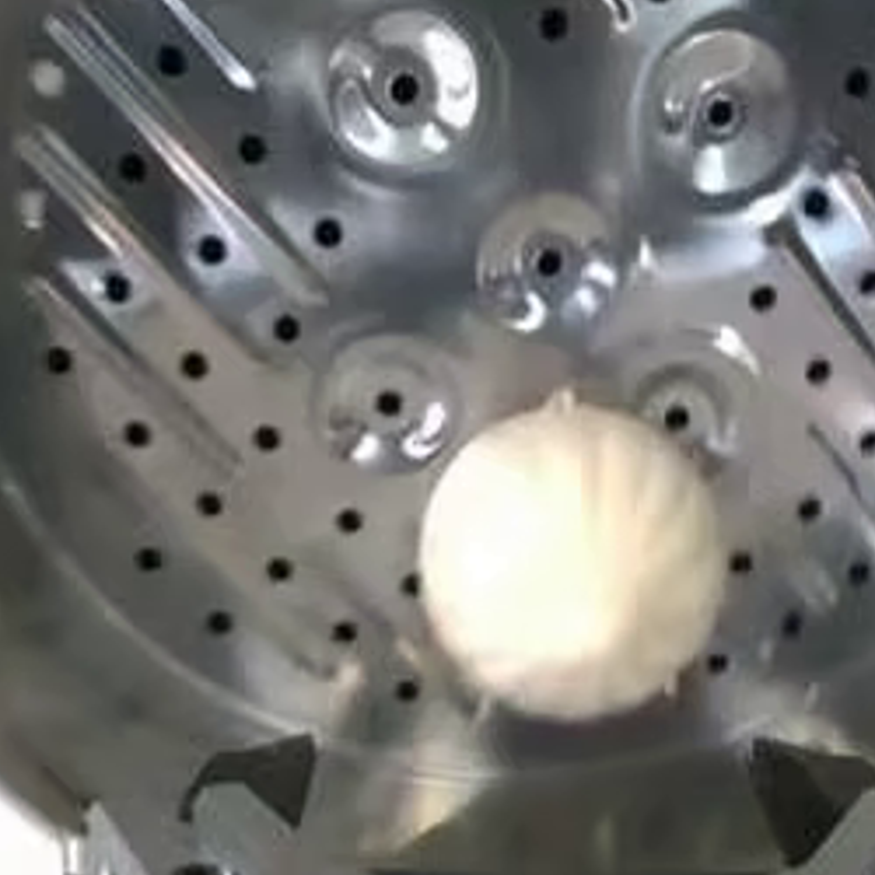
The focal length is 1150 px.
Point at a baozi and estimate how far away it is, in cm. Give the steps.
Location: (568, 565)
Endpoints: (431, 492), (713, 633)
Apparent size = √((713 - 431)² + (633 - 492)²) = 315 px
Real size ≈ 7.8 cm
Distance from the camera = focal length · real size / apparent size = 1150 · 7.8 / 315 = 28.5 cm
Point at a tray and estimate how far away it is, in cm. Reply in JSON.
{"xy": [540, 197], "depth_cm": 27.1}
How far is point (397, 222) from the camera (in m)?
0.270
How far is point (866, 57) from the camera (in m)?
0.266
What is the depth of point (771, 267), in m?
0.282
